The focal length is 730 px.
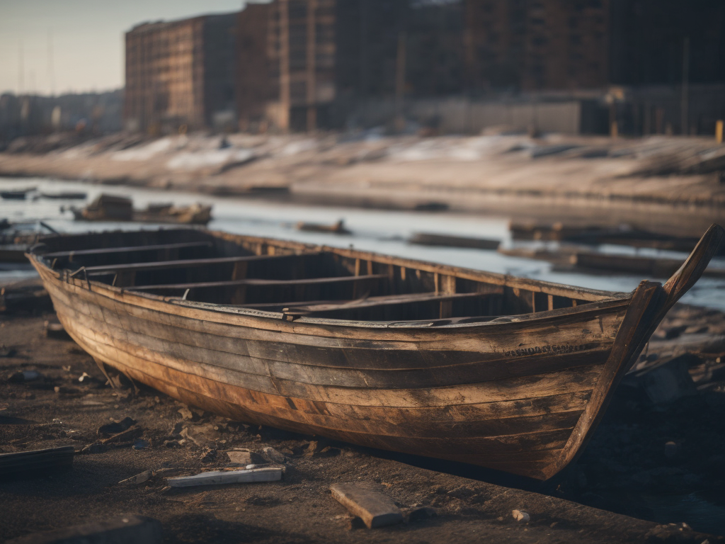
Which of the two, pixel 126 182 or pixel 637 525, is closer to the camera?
pixel 637 525

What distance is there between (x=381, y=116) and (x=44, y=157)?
3796 centimetres

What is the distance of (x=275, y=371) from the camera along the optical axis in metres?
6.53

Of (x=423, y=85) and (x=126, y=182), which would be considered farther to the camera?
(x=423, y=85)

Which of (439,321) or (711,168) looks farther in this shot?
(711,168)

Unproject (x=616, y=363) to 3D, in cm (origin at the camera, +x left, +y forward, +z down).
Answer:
(-176, 507, 63)

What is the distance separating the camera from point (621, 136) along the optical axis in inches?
1789

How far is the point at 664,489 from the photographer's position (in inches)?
254

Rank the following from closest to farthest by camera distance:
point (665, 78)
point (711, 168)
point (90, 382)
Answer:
point (90, 382)
point (711, 168)
point (665, 78)

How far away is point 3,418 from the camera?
7.23 metres

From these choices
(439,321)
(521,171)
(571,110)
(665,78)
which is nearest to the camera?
(439,321)

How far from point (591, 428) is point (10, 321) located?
9583 millimetres

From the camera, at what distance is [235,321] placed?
652 centimetres

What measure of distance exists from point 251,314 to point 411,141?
48.3 m

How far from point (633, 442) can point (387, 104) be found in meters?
64.7

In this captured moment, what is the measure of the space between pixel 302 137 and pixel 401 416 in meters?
58.2

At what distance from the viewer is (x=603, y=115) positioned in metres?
51.2

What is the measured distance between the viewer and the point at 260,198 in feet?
131

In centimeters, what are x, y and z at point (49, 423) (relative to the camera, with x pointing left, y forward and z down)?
(311, 725, 150)

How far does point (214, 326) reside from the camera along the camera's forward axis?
6.76 m

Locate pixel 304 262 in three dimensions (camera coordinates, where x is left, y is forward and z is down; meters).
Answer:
(0.82, 10.20, -0.13)

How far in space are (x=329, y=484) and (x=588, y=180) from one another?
33772 millimetres

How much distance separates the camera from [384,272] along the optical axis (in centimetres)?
925
